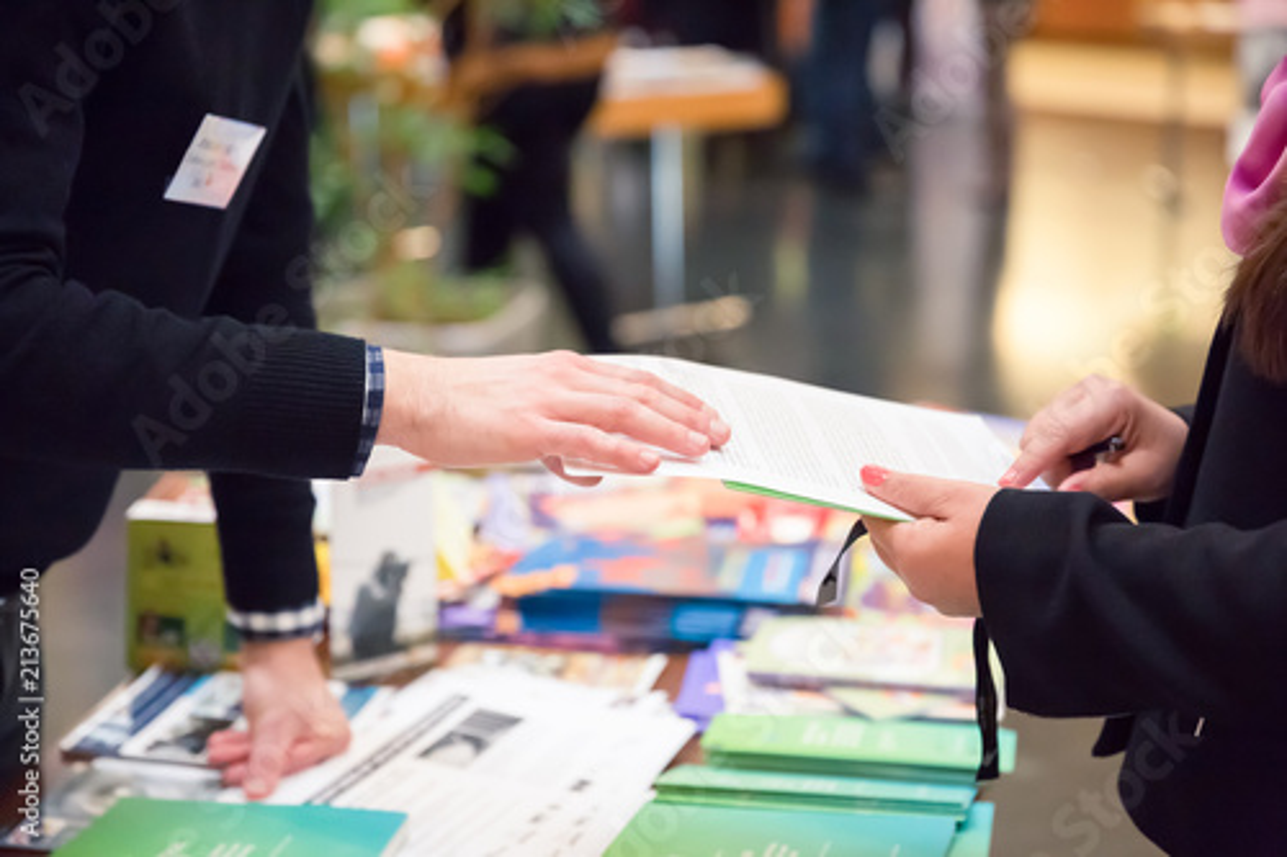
the striped cuff seen at 371,407 / the green book cover seen at 850,745 distance - 0.42 m
the white badge on sweater seen at 214,163 depth estimate - 1.64 m
further back: the stack of books seen at 647,562 or the open brochure seen at 822,438 - the stack of books
the green book cover seen at 850,745 camera depth - 1.71 m
depth at the striped cuff seen at 371,407 - 1.51 m
pixel 189,39 or pixel 621,570 farther away - pixel 621,570
